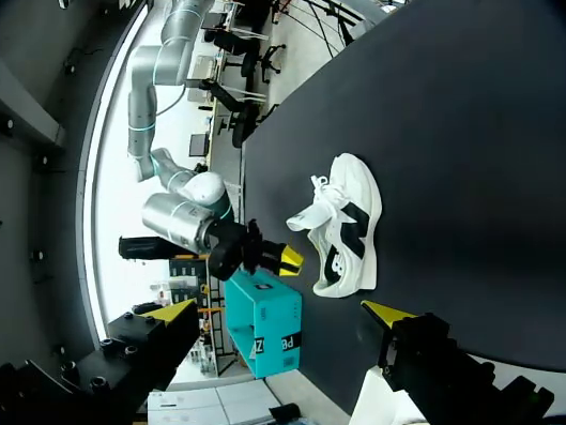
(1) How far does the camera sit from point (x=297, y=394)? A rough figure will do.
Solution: Roughly 2.01m.
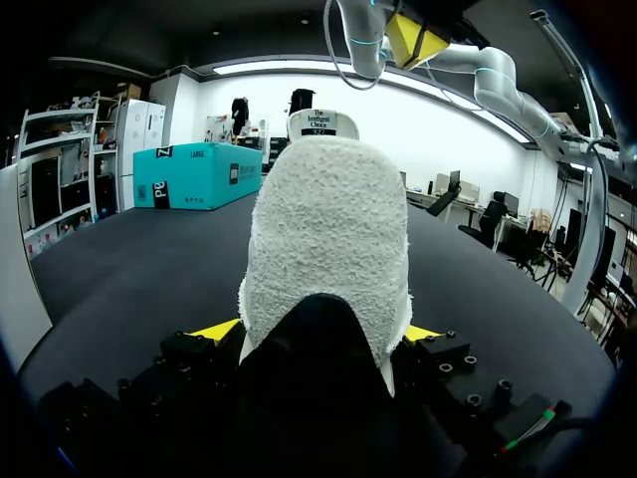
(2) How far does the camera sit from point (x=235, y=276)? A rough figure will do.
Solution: Roughly 0.20m.
